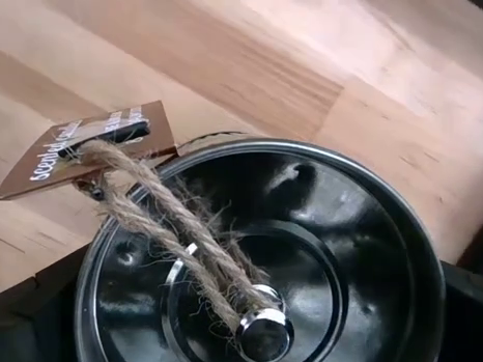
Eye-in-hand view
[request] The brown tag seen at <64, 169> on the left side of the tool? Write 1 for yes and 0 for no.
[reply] 1
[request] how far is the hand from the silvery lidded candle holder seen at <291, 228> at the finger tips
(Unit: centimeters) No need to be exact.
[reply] 3
